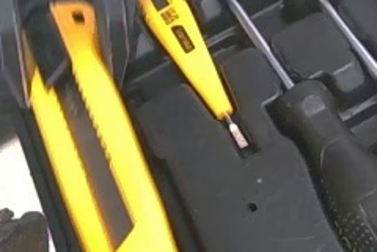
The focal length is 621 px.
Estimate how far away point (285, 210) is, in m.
0.196
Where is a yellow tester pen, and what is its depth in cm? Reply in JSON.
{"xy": [172, 13], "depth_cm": 24.3}
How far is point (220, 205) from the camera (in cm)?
20.1
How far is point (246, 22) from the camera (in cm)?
23.4
